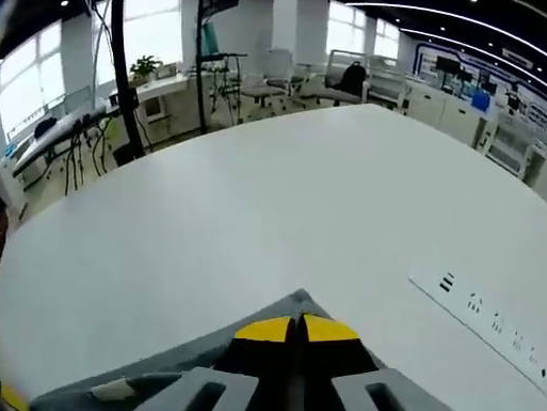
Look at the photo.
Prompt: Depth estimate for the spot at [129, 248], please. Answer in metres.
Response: 0.214 metres

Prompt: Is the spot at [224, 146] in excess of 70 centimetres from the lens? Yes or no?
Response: No

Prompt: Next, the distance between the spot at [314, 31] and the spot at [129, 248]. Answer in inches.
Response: 170.4 inches

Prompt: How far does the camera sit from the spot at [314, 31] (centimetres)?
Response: 307.3 centimetres

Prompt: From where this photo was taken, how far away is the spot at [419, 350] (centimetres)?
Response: 12.3 centimetres

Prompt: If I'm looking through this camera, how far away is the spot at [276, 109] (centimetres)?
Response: 297.7 centimetres

